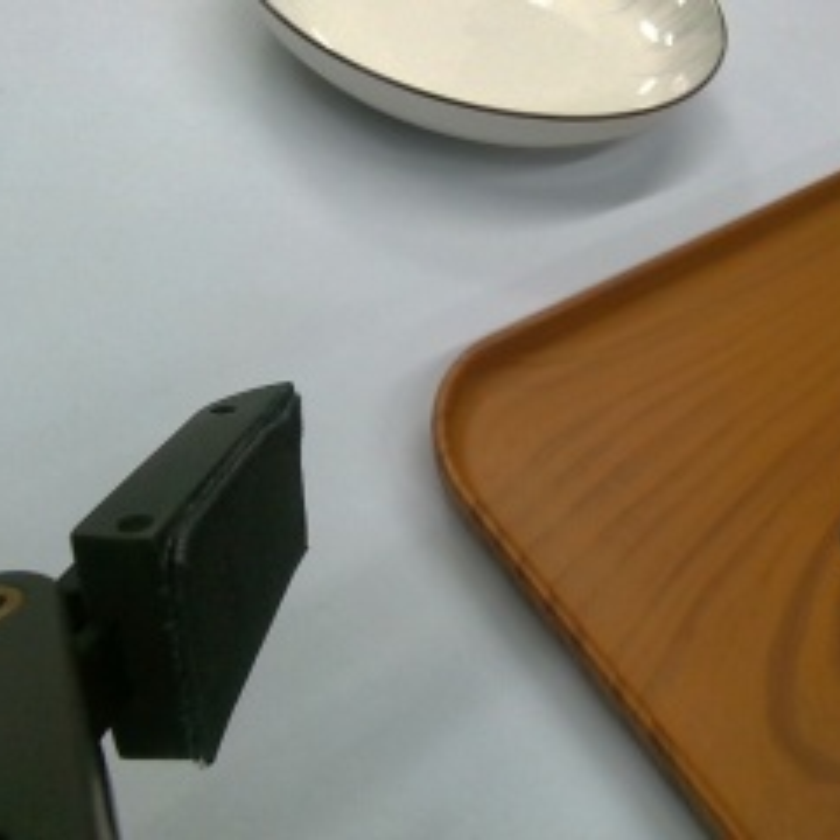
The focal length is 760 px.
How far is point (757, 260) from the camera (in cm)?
25.4
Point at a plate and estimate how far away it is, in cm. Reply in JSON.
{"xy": [498, 71], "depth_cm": 28.4}
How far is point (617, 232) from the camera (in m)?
0.253
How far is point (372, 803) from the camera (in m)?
0.142
